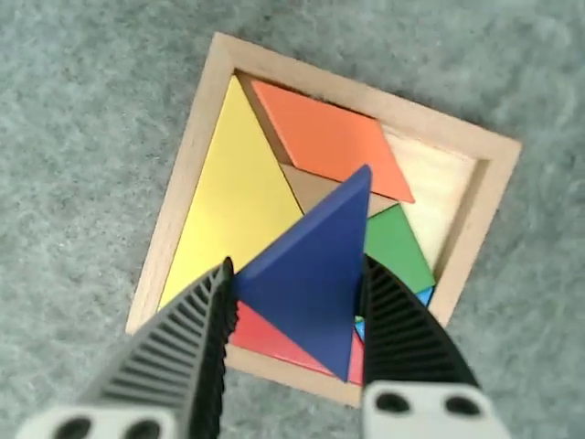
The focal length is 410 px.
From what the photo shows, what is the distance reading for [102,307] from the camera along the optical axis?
16.9 centimetres

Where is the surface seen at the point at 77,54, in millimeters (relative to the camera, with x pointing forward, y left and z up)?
(154, 76, 59)

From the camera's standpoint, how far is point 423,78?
6.23 inches

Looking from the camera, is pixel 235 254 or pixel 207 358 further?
pixel 235 254

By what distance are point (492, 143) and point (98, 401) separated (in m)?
0.150

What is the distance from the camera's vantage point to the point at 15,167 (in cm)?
16.0

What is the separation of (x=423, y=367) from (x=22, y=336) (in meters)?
0.163

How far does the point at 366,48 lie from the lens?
156mm

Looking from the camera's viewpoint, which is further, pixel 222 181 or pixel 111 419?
pixel 222 181

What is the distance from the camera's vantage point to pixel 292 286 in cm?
11.5

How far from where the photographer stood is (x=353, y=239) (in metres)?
0.114

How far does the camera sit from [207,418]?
0.082 meters

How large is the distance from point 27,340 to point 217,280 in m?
0.111

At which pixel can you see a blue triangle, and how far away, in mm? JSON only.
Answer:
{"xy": [315, 275], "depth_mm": 115}

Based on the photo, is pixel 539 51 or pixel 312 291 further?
pixel 539 51

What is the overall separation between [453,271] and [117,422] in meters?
0.132

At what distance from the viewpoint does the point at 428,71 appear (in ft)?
0.518

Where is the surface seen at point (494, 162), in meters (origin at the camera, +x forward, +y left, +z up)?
(0.157, -0.080, 0.020)
